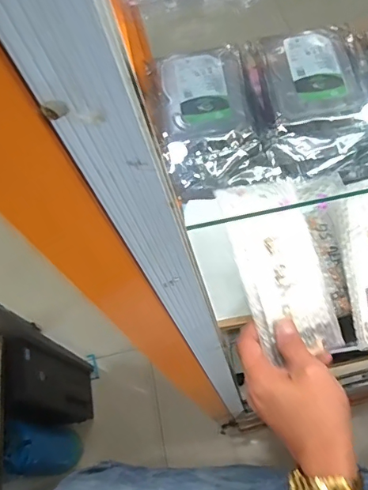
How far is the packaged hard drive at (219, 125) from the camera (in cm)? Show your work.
Edge pixels: (166, 58), (212, 197)
Actual size: about 18.2 cm
Size in the image = sqrt((212 - 166)^2 + (197 - 58)^2) = 146 px
Focal length: about 470 px
Distance from the camera = focal length * actual size / size in the image = 470 * 18.2 / 146 = 58.6 cm
